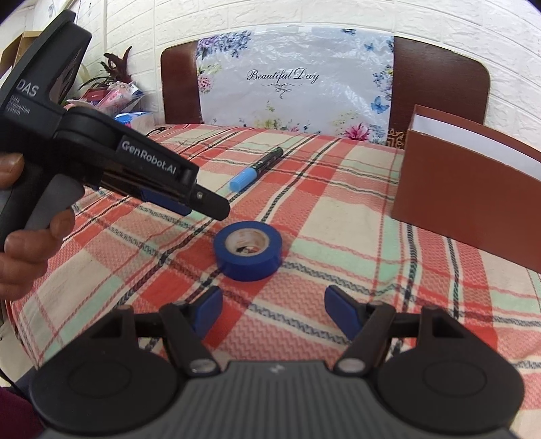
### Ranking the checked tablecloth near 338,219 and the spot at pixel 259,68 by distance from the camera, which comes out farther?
The spot at pixel 259,68.

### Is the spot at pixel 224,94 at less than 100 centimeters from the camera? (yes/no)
Yes.

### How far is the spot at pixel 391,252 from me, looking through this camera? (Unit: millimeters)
199 millimeters.

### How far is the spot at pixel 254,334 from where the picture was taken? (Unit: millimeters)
143 millimeters.

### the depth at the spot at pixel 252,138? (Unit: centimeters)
44.4 centimeters.

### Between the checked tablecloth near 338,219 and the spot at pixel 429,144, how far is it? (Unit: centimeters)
11.5 centimeters.

